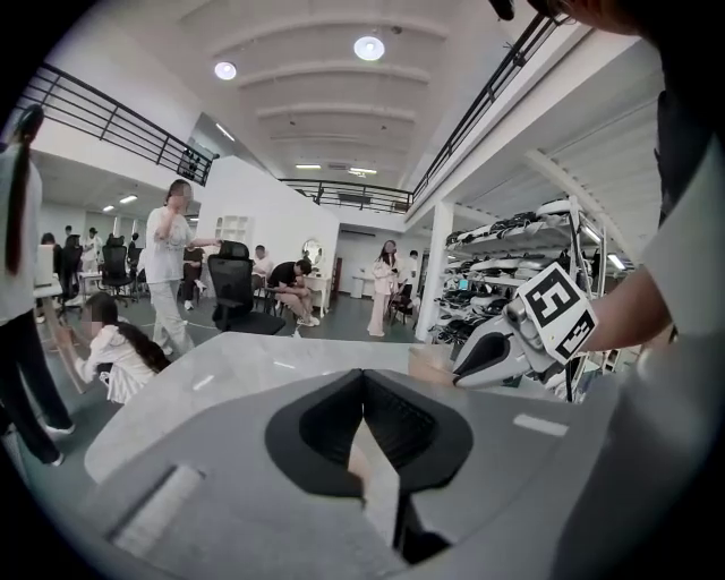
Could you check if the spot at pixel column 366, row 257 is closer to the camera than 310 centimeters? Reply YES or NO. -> NO
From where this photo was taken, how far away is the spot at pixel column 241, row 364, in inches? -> 16.1 inches
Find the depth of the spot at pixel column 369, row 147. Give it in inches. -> 230.6 inches
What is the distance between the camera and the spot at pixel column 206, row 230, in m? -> 3.339 meters
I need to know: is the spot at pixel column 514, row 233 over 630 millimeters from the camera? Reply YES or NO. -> YES
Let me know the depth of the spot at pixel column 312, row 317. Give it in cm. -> 285.0 centimeters
